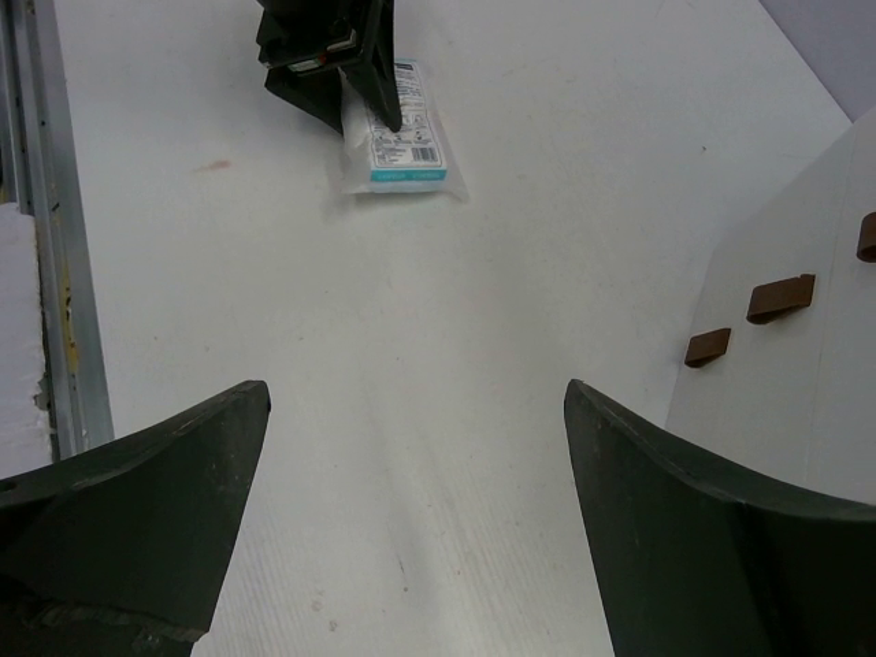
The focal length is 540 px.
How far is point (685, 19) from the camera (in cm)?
55.6
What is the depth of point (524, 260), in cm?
43.0
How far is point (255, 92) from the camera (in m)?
0.47
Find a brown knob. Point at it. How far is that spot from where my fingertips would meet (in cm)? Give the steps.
Where the fingertips would meet: pixel (415, 396), depth ≈ 14.9 cm
Brown knob: pixel (706, 348), depth ≈ 36.3 cm
Ahead = object depth - fingertip depth = 36.3 - 14.9 = 21.4 cm
Right of the fingertips ≈ 18.9 cm
Down from the fingertips ≈ -0.9 cm
Straight-line distance = √(ahead² + right² + down²) = √(21.4² + 18.9² + (-0.9)²) = 28.6 cm
